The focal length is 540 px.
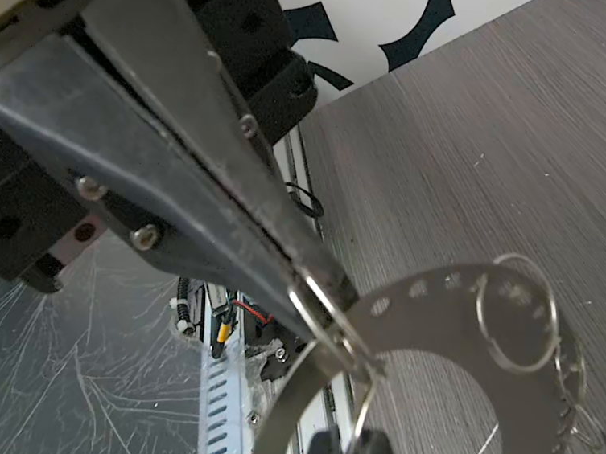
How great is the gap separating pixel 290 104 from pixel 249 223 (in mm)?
79

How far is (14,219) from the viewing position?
0.466 feet

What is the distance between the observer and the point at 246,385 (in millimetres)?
475

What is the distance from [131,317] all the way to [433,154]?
0.352 metres

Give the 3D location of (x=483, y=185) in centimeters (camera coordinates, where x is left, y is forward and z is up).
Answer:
(-16.9, 49.3, 3.7)

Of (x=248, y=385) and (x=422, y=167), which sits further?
(x=422, y=167)

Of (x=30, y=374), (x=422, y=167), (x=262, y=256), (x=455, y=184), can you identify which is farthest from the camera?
(x=30, y=374)

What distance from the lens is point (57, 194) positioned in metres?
0.146

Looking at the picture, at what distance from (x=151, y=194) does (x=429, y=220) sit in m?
0.421

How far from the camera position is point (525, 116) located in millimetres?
522

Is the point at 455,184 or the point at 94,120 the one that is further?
the point at 455,184

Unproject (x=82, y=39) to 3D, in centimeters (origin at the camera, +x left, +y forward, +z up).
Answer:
(4.8, 11.9, 3.9)

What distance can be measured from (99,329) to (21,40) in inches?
20.86

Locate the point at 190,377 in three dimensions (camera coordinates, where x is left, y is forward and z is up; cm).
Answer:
(9.6, 51.0, -12.0)

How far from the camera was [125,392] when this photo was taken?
53.5 centimetres

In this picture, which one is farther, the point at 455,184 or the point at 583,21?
the point at 583,21

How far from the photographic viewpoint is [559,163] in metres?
0.467

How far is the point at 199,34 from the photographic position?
119 mm

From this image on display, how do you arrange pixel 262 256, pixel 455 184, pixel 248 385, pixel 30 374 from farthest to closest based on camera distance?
1. pixel 30 374
2. pixel 455 184
3. pixel 248 385
4. pixel 262 256

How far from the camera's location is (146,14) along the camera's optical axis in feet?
0.381

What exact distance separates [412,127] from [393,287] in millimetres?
519

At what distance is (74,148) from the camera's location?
10.7 centimetres
